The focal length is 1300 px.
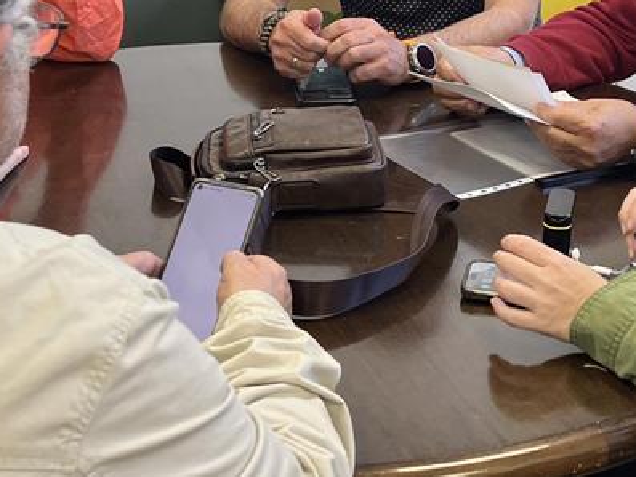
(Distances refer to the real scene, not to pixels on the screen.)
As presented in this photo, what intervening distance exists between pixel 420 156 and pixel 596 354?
0.62 metres

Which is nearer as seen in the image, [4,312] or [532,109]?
[4,312]

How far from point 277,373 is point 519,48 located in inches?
47.2

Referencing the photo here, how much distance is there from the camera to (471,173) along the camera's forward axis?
5.76 ft

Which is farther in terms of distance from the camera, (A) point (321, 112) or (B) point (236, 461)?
(A) point (321, 112)

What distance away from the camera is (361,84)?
213 centimetres

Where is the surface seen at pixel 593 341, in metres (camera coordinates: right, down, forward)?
(0.27, 0.10, 1.25)

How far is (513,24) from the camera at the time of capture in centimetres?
242

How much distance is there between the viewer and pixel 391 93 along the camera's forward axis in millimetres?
2103

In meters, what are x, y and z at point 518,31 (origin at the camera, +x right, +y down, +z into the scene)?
(0.38, -0.39, 2.42)

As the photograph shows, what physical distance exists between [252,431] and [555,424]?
1.16ft

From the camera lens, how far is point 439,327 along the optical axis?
1357 mm

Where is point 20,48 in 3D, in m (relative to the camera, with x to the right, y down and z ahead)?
(-0.23, -0.15, 1.01)

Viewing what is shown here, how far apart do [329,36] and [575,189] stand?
0.58 metres

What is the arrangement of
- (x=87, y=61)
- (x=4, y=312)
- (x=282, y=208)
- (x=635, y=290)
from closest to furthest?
(x=4, y=312) < (x=635, y=290) < (x=282, y=208) < (x=87, y=61)

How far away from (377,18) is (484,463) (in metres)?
1.68

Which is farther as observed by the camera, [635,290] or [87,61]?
[87,61]

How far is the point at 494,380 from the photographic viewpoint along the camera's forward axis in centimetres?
126

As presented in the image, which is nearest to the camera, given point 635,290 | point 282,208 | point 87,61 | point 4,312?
point 4,312

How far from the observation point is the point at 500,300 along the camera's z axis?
1342 mm

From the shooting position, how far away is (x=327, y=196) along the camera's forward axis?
1.61 m

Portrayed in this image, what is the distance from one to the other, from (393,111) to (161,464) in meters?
1.23

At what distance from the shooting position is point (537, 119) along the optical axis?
178 cm
